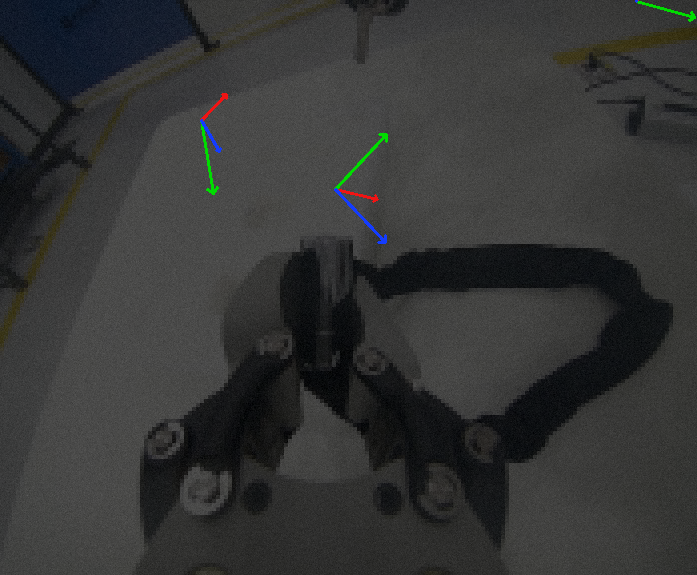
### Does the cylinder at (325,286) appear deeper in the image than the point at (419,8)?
No.

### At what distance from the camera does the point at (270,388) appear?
Around 3.1 inches.

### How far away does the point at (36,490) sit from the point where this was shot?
Around 8.9 inches.

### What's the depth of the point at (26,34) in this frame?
Around 80.5 inches.

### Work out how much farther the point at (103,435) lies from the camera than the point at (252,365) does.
Around 6.3 inches.

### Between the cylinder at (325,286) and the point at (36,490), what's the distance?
Around 13.3 inches.

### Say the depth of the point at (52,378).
Around 42.7 inches.

